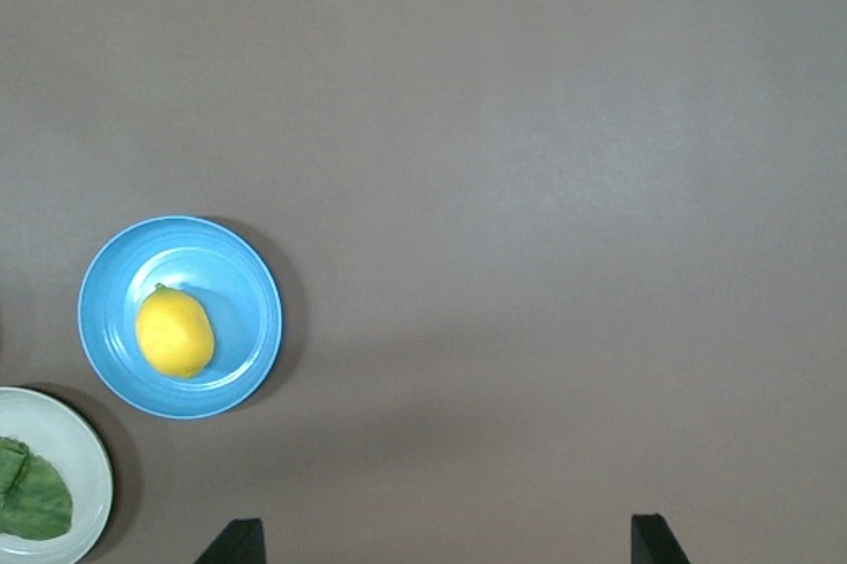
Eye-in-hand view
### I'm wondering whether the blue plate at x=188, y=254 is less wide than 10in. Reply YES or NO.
YES.

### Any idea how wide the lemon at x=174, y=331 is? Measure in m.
About 0.077m, judging by the image.

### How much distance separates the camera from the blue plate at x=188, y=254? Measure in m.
It's about 0.608m away.

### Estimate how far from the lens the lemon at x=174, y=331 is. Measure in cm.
56.2cm or so.

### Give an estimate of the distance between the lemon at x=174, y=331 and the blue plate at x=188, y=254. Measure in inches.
Somewhere around 3.4in.

